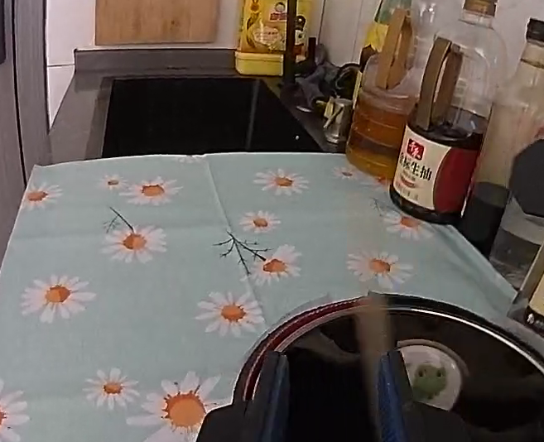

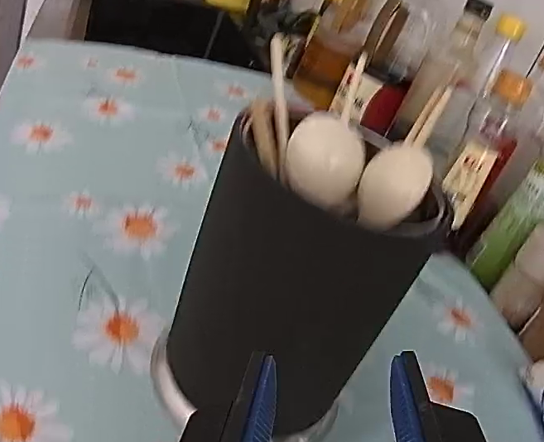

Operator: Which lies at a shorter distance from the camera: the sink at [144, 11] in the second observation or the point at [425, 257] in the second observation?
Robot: The point at [425, 257] in the second observation.
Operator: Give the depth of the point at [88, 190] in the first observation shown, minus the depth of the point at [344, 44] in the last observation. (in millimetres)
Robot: -140 millimetres.
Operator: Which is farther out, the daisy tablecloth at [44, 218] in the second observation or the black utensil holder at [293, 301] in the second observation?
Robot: The daisy tablecloth.
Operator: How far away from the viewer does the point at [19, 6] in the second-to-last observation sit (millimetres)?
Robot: 907 millimetres.
